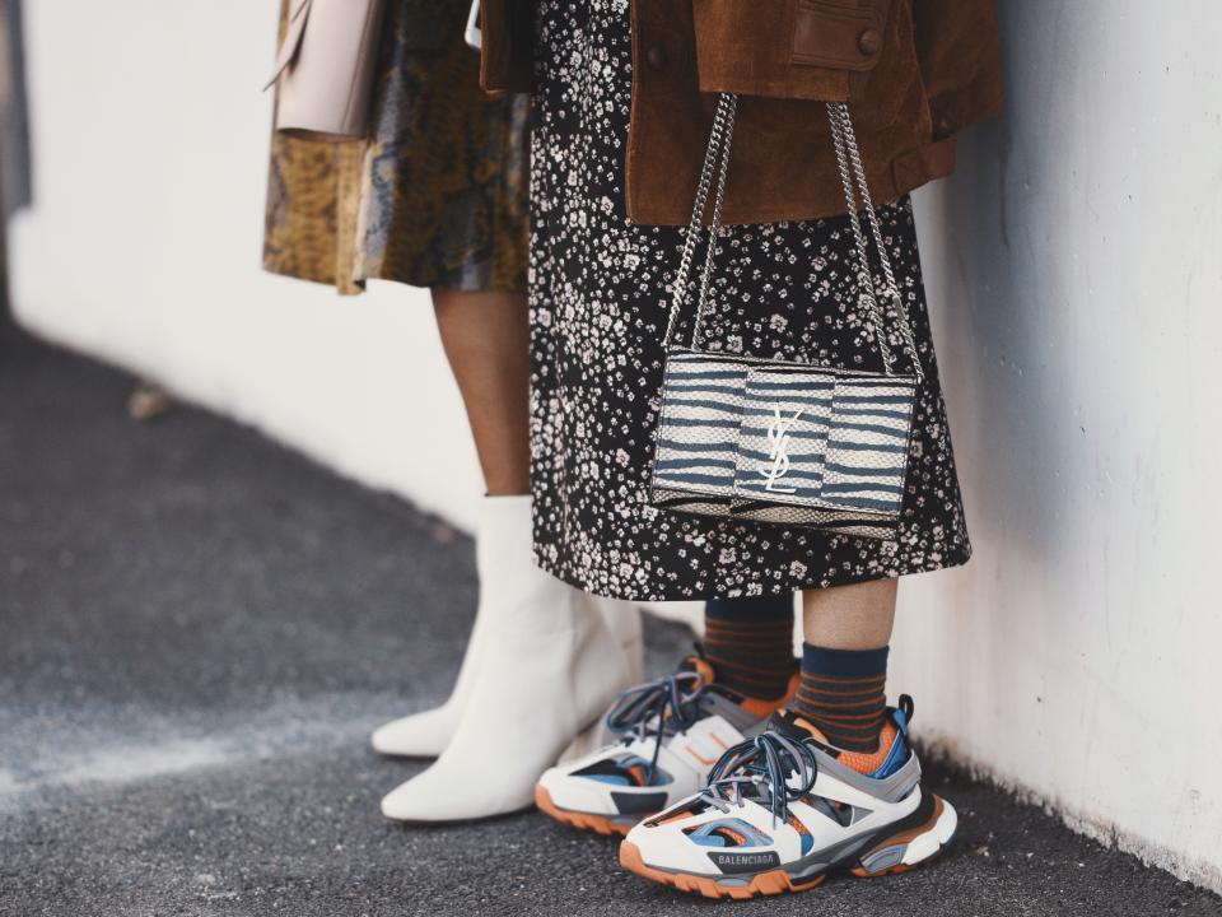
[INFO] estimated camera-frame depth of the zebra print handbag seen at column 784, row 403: 67 in.
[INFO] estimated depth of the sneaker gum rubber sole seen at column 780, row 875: 69 in.
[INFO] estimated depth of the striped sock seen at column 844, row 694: 71 in.
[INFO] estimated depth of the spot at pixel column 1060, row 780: 74 in.
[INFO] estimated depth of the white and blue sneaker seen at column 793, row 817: 69 in.
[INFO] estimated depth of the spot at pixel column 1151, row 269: 68 in.
